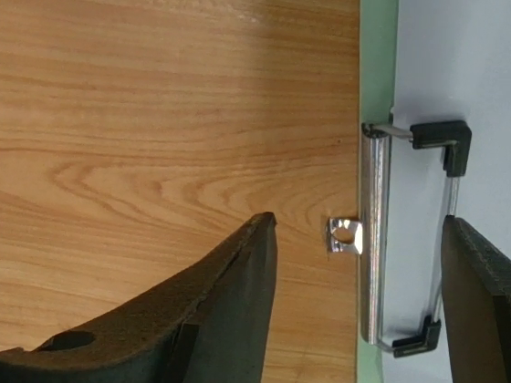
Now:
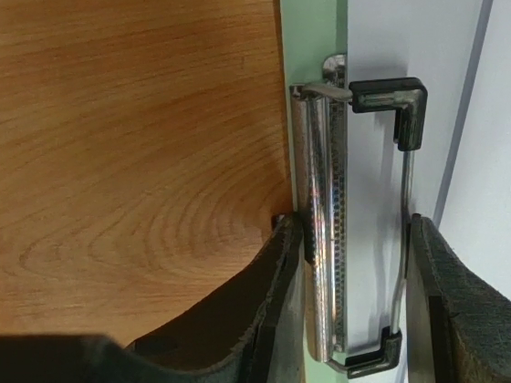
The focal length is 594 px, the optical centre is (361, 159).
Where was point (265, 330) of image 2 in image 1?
on the gripper
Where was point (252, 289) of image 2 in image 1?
on the gripper
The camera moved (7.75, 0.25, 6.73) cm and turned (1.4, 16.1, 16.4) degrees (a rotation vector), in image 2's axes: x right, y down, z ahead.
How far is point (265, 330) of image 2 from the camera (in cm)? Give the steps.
Same point in image 1: it moves with the camera, so can't triangulate
Estimated depth ≈ 8.0 cm
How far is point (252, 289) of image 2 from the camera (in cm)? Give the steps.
Same point in image 1: it moves with the camera, so can't triangulate
Estimated depth ≈ 9.6 cm
